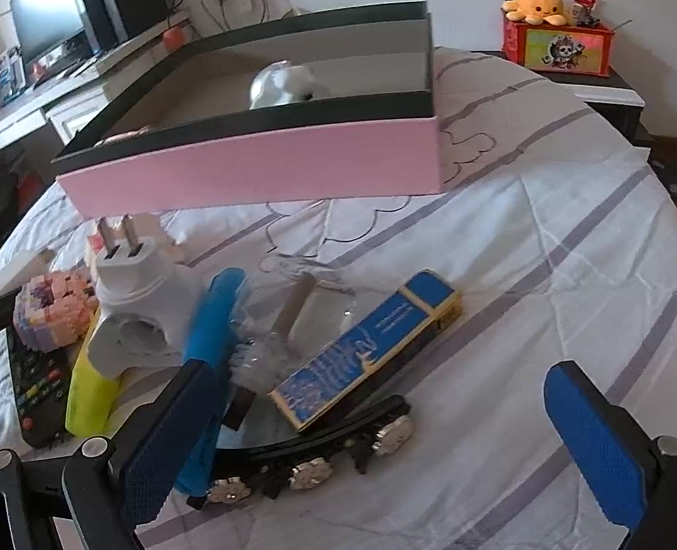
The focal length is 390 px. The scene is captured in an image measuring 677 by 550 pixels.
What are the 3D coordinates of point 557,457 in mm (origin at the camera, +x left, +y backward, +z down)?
(-69, -103, 61)

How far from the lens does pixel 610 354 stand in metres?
0.119

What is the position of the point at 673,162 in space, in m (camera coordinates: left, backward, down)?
(-1.334, -1.090, -0.439)

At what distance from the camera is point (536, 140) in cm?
21.1

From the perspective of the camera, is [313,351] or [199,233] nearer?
[313,351]

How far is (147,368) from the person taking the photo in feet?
0.537

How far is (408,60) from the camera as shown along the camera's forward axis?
32.5 centimetres

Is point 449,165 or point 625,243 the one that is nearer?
point 625,243

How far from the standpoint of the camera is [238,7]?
1.088 metres

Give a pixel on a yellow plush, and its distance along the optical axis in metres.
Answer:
[535, 4], 0.786 metres

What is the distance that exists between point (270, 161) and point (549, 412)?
6.92 inches

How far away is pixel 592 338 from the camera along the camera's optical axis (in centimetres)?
12.6

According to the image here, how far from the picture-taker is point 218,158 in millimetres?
205

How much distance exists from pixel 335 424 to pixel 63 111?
4.106 ft

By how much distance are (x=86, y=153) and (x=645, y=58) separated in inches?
63.58

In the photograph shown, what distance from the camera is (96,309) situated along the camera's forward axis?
0.187 metres

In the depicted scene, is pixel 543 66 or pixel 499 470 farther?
pixel 543 66

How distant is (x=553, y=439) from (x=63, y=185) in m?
0.339
